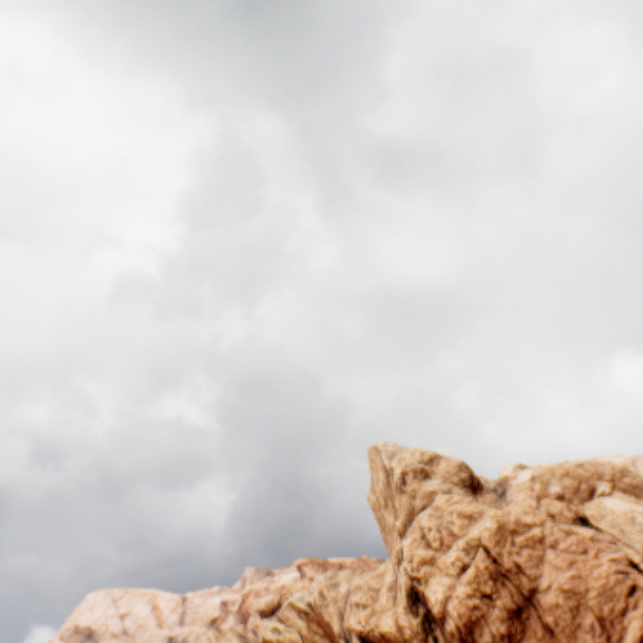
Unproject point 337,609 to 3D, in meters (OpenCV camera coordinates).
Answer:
(2.47, 37.13, 83.71)

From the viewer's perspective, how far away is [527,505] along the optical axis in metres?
63.8

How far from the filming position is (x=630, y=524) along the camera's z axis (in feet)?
198

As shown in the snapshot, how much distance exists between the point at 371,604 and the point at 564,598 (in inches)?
1224

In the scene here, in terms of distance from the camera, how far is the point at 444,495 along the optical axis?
63051mm

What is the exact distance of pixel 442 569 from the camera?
57081 millimetres

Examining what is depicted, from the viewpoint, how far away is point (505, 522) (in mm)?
56135

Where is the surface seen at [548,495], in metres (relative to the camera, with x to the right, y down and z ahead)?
(24.82, 18.59, 67.33)

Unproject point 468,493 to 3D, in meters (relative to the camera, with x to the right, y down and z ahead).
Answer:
(16.27, 18.46, 67.92)

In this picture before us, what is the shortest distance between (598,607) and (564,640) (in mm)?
3786

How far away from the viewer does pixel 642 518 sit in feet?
203

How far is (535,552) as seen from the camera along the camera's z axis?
5475 cm

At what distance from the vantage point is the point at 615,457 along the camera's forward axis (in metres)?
74.3

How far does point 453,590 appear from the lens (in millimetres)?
55287
